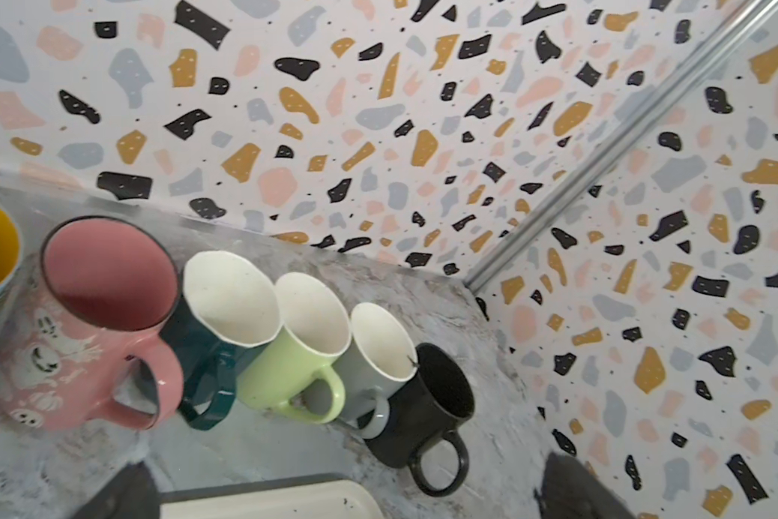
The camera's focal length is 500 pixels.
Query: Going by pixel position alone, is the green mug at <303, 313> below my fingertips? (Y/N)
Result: N.
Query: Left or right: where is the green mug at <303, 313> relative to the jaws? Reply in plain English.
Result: Relative to the gripper, the green mug at <303, 313> is on the left.
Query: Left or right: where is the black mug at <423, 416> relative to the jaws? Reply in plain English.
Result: Relative to the gripper, the black mug at <423, 416> is on the right.
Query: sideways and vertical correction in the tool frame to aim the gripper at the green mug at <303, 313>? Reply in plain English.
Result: To center the green mug at <303, 313> on the tool axis, the gripper moves 0.041 m left and 0.211 m down.
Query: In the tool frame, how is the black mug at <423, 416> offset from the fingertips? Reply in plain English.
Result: The TCP reaches the black mug at <423, 416> after a tool-frame translation of 0.073 m right, 0.302 m down and 0.288 m forward.
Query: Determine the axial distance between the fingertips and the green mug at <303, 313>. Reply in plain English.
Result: The forward distance from the fingertips along the gripper's axis to the green mug at <303, 313> is 0.319 m.
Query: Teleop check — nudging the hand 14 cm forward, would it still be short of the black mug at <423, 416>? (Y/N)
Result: Y.
